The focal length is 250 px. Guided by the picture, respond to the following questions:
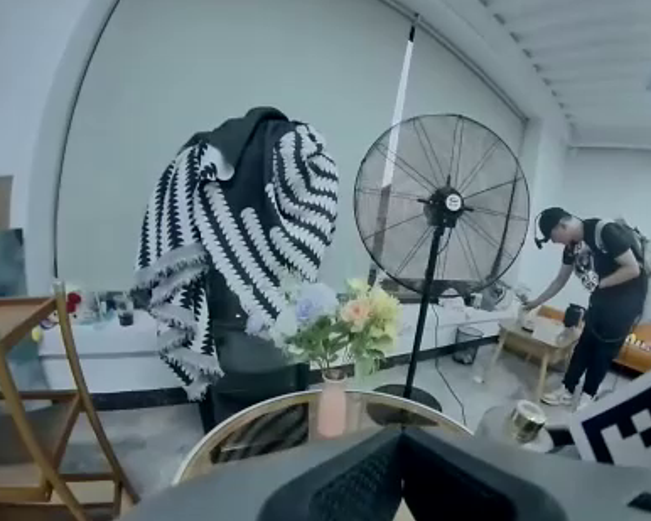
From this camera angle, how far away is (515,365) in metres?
1.638

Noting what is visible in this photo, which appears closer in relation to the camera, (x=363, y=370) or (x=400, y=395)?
(x=363, y=370)

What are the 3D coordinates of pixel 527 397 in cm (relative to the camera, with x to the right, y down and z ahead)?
(129.5, 88.1, 117.5)

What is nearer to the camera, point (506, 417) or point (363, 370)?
point (506, 417)

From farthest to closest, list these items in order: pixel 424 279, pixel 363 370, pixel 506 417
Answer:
1. pixel 424 279
2. pixel 363 370
3. pixel 506 417

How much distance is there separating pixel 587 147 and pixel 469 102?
2.074 meters

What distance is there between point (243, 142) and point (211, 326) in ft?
1.656

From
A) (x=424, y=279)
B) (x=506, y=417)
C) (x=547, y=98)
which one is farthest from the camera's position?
(x=547, y=98)

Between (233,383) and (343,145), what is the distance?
1.314 meters

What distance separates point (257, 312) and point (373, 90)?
1497 mm

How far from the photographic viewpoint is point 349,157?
58.80 inches

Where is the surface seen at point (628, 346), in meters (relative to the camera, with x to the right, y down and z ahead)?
(2.792, 0.699, 1.243)

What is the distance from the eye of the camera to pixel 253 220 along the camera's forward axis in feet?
2.429

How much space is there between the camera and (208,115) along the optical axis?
1.182 meters

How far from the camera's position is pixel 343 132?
1.451 meters

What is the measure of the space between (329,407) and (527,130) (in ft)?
10.722

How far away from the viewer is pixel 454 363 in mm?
1702

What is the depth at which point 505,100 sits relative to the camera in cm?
198.6

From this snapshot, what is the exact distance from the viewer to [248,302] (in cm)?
70.7

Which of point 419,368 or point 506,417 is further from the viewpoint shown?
point 419,368

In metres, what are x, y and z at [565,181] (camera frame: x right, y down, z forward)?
(2.945, -1.185, 2.357)

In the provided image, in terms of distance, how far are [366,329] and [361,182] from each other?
752 mm

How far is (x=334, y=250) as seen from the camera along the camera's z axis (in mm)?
1534
